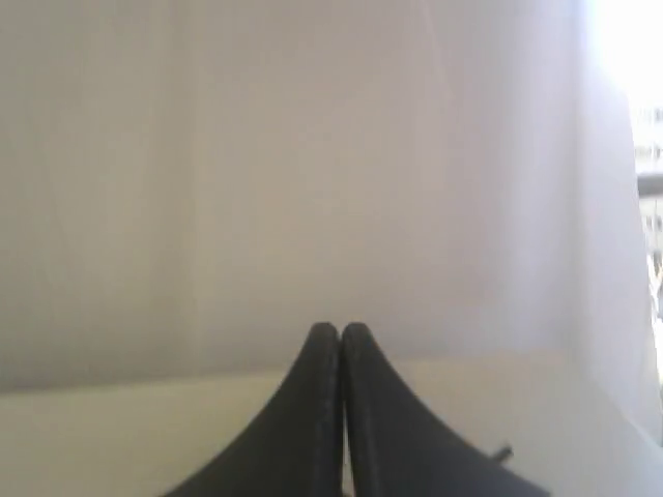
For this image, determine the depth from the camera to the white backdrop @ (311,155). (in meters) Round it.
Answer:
0.79
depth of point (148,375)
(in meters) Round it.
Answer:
0.85
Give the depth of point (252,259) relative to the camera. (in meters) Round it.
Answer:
0.82
